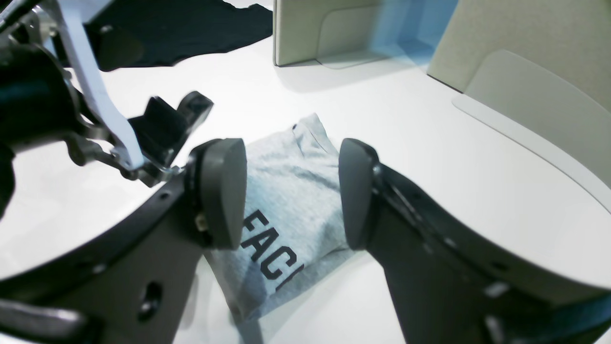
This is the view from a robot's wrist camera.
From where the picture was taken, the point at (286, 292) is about 0.237 metres away.
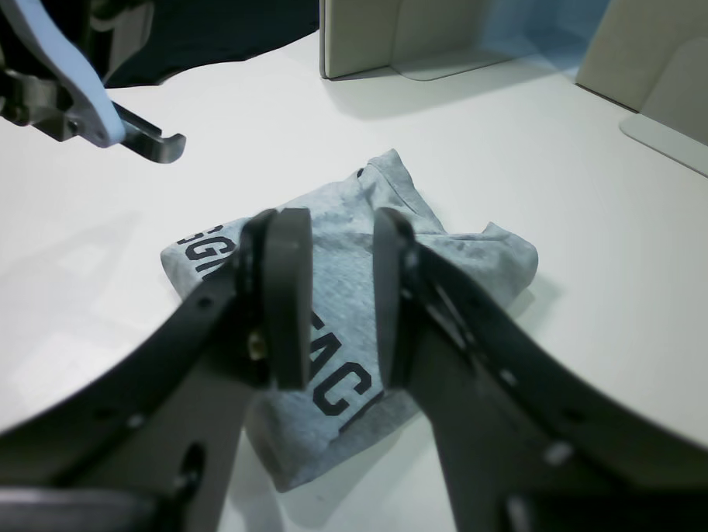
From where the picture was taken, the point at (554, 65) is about 0.552 metres away.
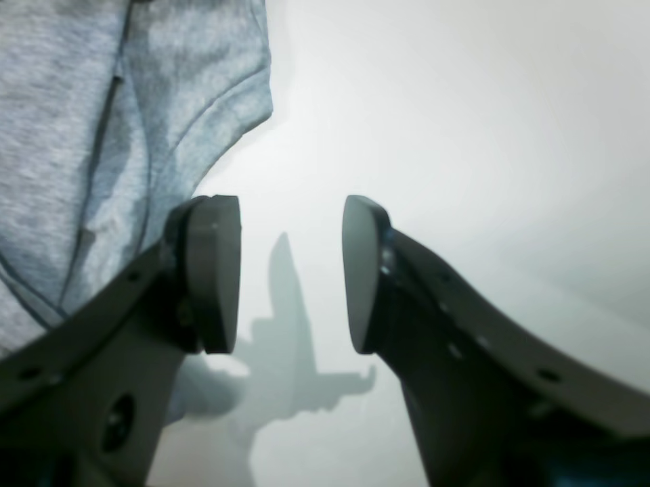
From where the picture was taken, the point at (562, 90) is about 0.221 metres away.
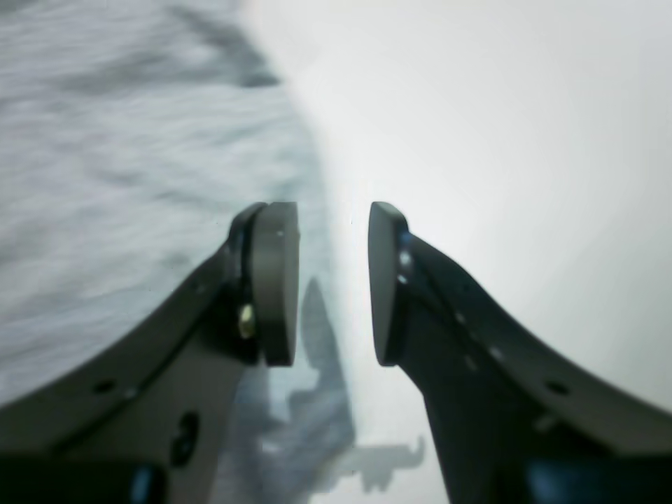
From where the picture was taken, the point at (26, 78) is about 0.185 metres away.
